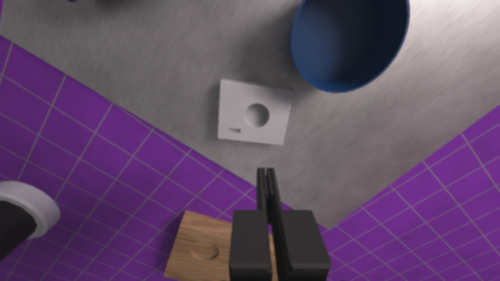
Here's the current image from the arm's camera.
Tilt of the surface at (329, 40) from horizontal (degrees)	0
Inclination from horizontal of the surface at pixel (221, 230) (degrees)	90
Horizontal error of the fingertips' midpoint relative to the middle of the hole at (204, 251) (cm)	20.9
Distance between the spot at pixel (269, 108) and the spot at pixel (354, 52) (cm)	9.2
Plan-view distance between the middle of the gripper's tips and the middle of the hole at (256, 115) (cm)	1.1
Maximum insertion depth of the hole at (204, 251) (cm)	0.5
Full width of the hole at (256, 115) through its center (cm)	2.6
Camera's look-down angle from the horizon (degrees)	63
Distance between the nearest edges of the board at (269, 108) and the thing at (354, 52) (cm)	1.4
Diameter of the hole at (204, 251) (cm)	4.4
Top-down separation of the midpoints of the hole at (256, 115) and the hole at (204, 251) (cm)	21.9
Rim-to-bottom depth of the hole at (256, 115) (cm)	1.1
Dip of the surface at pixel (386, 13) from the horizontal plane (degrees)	83
